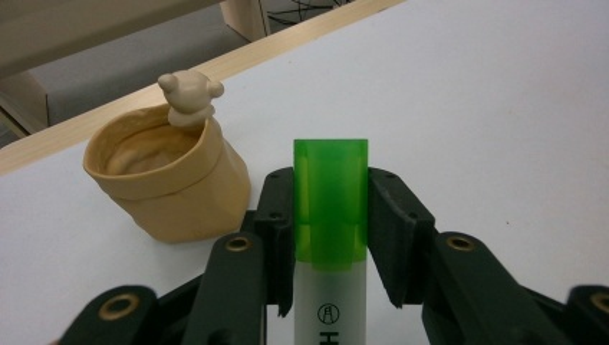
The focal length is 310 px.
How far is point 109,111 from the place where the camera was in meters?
0.38

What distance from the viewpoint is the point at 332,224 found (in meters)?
0.09

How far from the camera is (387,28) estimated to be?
403 mm

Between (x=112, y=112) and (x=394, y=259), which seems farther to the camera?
(x=112, y=112)

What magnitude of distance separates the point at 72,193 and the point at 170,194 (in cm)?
15.4

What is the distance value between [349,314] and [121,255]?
191mm

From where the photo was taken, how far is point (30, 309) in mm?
198

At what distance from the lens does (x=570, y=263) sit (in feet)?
0.61

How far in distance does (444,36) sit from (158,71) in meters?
1.78

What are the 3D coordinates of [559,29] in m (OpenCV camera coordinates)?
(0.307, -0.170, 0.369)

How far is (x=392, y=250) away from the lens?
77mm

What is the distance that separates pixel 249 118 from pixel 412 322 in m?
0.22

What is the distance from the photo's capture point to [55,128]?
372mm

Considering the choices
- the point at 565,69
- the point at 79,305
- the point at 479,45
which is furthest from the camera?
the point at 479,45

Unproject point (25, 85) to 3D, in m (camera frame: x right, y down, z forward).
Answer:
(-1.364, -0.425, 1.515)

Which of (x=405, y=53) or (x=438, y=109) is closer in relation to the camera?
(x=438, y=109)

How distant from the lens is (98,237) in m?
0.23

